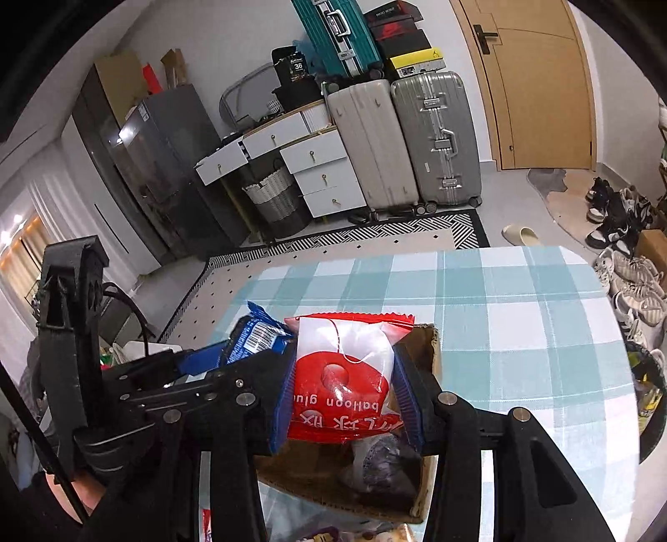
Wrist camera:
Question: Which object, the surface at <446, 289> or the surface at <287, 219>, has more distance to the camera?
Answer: the surface at <287, 219>

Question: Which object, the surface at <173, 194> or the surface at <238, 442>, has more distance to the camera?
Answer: the surface at <173, 194>

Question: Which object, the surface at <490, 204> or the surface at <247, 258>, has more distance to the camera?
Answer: the surface at <247, 258>

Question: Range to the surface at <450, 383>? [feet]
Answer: 0.9 ft

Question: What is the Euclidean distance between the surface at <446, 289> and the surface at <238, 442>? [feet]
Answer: 1.2 ft

